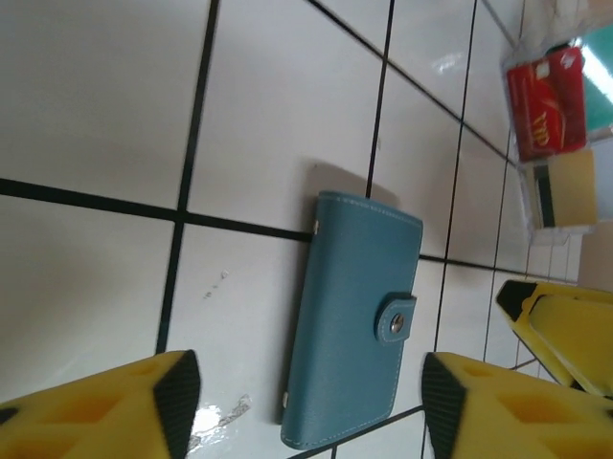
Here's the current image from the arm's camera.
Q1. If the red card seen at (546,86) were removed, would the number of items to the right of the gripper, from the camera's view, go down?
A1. yes

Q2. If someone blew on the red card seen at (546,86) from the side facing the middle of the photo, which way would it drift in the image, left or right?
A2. right

